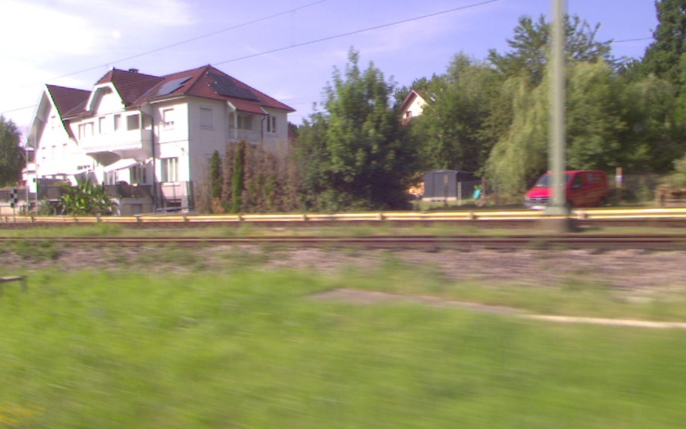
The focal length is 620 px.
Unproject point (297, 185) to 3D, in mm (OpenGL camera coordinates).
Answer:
(-2252, 1379, -31752)

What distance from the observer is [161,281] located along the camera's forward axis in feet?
31.8

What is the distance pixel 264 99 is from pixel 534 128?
26.6 metres

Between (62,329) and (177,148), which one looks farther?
(177,148)

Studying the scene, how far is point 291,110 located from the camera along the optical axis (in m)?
53.9

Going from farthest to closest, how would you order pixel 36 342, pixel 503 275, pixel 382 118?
pixel 382 118
pixel 503 275
pixel 36 342

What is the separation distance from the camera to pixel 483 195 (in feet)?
123

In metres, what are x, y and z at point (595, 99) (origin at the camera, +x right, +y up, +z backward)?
(12.82, 5.64, -30.19)

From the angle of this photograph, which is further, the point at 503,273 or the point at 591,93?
the point at 591,93

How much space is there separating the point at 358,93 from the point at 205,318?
2573 cm

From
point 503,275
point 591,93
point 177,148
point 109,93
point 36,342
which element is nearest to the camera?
point 36,342

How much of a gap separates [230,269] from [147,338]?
13.2ft

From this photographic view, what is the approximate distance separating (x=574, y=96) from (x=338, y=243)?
24.9 m

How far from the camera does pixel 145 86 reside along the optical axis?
174ft

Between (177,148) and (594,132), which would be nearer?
(594,132)

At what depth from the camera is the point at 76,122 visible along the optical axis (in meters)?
58.3

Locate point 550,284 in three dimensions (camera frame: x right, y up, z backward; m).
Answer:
(2.61, -0.84, -7.50)

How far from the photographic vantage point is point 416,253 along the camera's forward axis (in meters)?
9.67

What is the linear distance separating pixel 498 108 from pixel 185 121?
23.1m

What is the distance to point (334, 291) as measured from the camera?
792 centimetres

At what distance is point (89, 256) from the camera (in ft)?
43.3

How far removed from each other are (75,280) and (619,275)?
870 centimetres

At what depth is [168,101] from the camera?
160 ft
